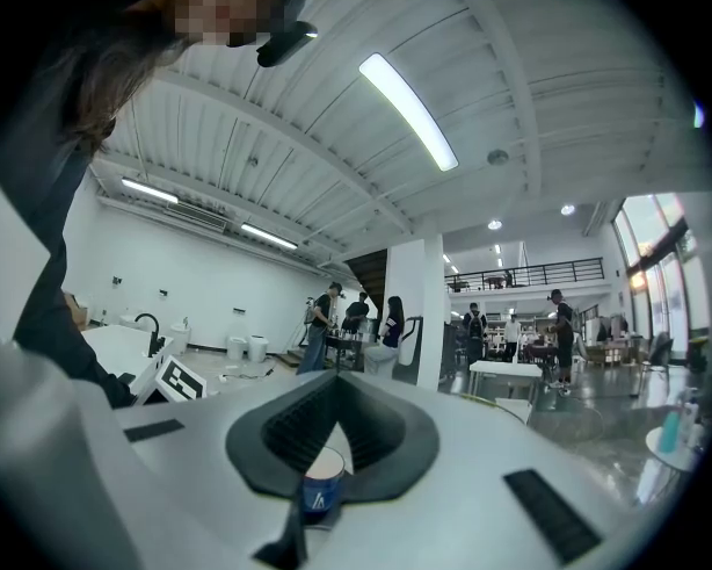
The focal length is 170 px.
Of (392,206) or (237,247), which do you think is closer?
(392,206)

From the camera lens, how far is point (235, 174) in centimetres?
192.3

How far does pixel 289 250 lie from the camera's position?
4.214m

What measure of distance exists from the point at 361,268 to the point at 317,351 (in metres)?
2.188

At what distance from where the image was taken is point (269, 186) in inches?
86.82

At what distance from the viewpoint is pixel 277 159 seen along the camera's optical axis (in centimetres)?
175.7

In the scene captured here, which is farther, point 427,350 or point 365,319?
point 365,319

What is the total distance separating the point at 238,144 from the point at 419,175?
7.179 ft

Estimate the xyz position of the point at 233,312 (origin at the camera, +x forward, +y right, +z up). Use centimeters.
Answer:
(348.3, -282.3, -64.3)

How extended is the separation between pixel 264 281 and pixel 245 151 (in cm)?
305.7

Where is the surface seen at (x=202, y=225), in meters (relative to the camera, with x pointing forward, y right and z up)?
(2.760, -3.149, 1.254)

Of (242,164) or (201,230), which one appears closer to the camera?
(242,164)

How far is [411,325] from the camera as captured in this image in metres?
2.755

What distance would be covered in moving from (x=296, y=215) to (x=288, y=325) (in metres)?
2.866

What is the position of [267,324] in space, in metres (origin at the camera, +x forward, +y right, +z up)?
(4.016, -2.220, -0.994)

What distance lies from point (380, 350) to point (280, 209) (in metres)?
2.824

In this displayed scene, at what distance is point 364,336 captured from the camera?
3.520m

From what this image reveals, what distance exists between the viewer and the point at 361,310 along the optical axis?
4.121 m

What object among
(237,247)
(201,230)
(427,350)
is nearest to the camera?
(427,350)

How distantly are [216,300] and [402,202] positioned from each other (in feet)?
13.711

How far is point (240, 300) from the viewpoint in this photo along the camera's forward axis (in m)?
3.606

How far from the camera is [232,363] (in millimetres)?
2719

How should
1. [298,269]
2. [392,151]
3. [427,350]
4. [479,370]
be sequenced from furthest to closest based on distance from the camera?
[298,269] → [427,350] → [392,151] → [479,370]
